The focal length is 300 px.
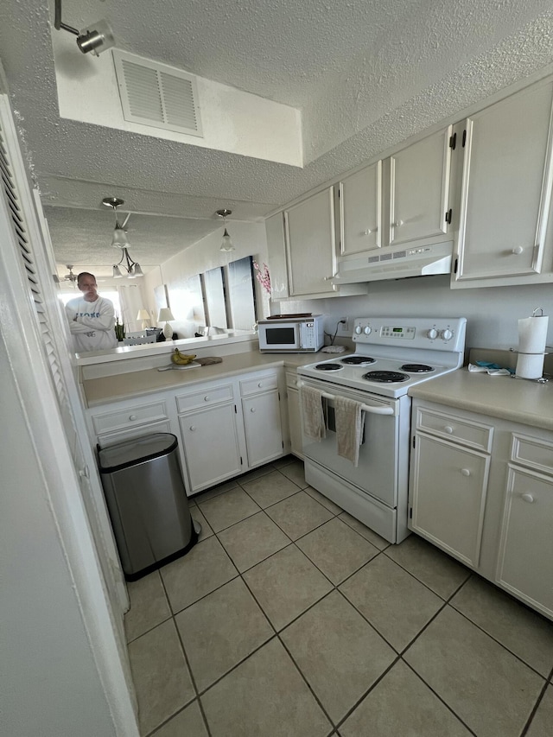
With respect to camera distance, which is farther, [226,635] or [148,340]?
[148,340]

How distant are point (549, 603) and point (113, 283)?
9.52 metres

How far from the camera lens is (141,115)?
1.30 metres

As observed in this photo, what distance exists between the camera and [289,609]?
1380 mm

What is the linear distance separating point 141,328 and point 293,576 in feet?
27.7

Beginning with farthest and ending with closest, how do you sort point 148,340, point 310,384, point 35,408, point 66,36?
point 148,340 → point 310,384 → point 66,36 → point 35,408

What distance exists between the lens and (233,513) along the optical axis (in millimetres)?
2021

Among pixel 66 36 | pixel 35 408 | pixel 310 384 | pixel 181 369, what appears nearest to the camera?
pixel 35 408

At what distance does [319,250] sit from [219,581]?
2143 mm

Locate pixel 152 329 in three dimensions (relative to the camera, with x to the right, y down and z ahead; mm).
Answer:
(-2556, -801, 6254)

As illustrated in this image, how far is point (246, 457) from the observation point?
2287 millimetres

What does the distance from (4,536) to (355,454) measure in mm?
1485

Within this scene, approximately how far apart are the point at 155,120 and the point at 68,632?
1755 mm

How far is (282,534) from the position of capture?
5.94ft

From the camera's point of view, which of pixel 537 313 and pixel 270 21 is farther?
pixel 537 313

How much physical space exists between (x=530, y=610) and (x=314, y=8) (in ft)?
8.49

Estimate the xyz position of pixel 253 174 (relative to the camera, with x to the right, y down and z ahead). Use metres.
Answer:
(-0.14, -1.17, 1.83)

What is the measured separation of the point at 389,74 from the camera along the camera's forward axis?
1333mm

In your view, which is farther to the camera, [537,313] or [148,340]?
[148,340]

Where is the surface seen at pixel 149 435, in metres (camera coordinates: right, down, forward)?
(-0.75, 0.39, 1.77)

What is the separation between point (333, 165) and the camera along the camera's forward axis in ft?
5.97

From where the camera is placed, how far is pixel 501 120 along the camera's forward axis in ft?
4.13

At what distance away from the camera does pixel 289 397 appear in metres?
2.37
